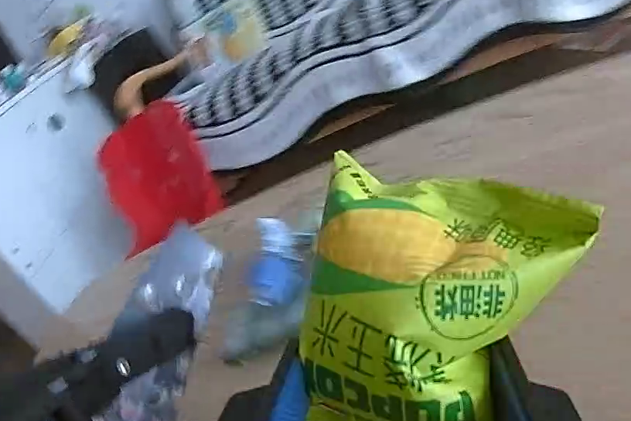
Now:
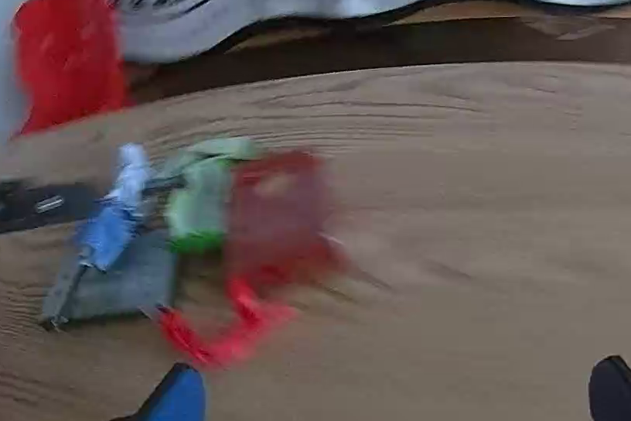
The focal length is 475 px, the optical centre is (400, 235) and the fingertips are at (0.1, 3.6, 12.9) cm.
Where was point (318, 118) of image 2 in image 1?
[411, 163]
